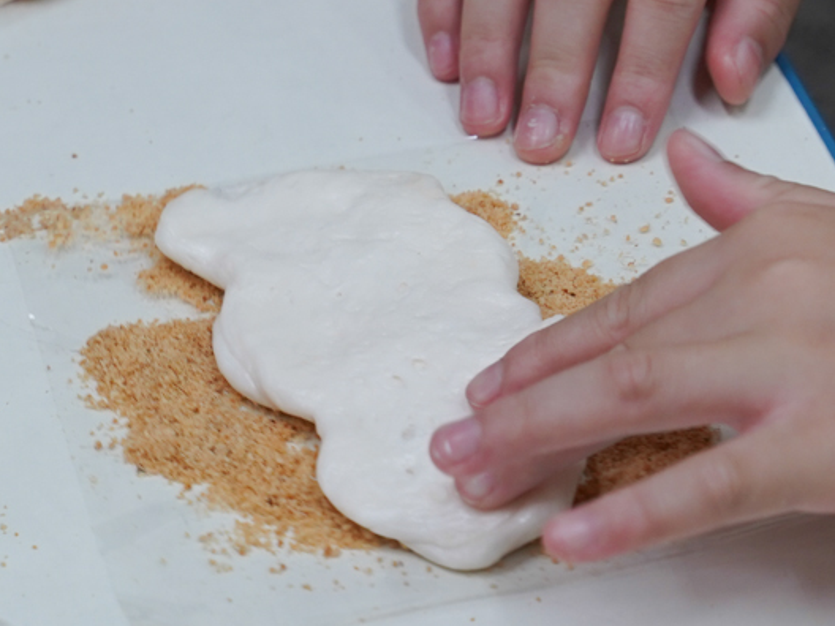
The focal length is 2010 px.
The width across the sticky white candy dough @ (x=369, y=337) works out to 0.069m.
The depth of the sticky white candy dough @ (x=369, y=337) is 0.472m.
